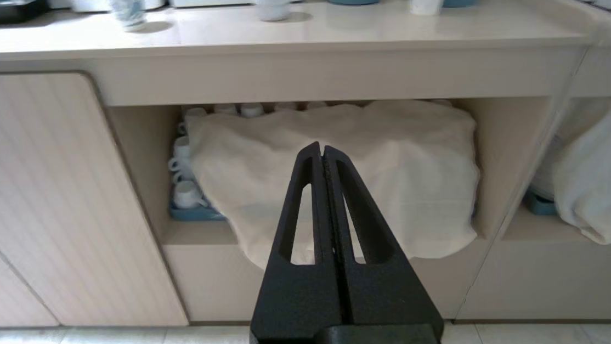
Operator: For this image, is the point at column 237, row 297 less than 40 cm away from the camera? (yes/no)
Robot: No.
Operator: What's the straight distance from the point at column 228, row 294 over to the point at column 559, row 62? No need to be exact.
Robot: 92 cm.
Operator: Which one's nearer, the point at column 208, row 210 or the point at column 559, row 62?
Robot: The point at column 559, row 62.
Operator: I want to know how far the point at column 432, row 102 is from the camera. No need to be exact.
Robot: 95 cm.
